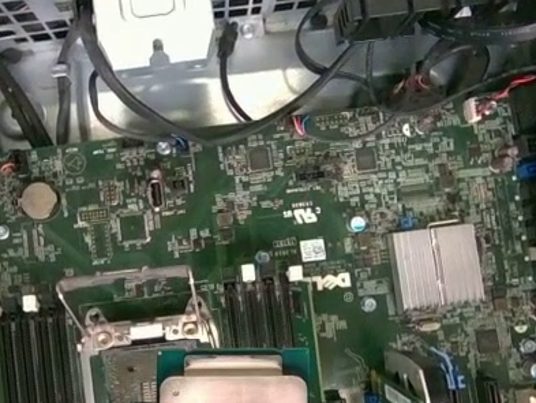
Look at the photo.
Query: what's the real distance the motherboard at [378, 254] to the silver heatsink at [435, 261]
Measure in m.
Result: About 0.029 meters
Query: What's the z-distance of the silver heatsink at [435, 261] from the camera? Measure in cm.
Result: About 28.5 centimeters
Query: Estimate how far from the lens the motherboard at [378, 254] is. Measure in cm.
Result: About 29.5 centimeters
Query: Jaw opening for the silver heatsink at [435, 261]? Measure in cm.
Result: About 4.6 centimeters
